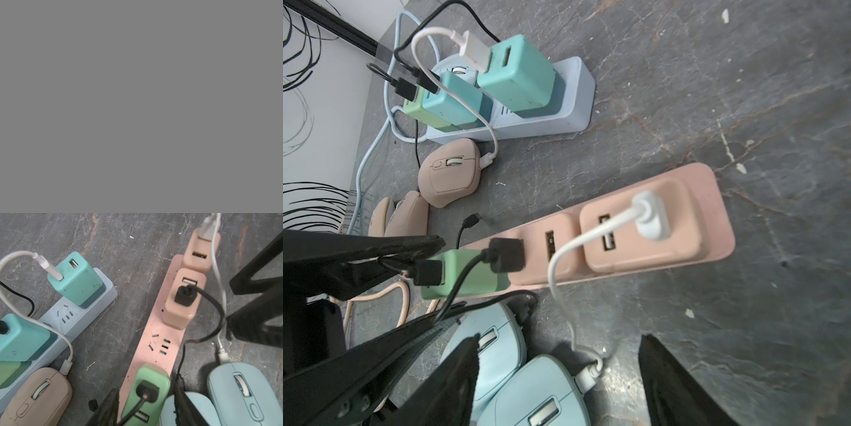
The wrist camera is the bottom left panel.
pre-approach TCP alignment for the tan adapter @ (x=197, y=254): right 4.7cm, up 8.9cm
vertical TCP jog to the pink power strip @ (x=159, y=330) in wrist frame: up 1.6cm
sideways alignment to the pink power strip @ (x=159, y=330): right 1.6cm
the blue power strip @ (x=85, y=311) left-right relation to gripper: left
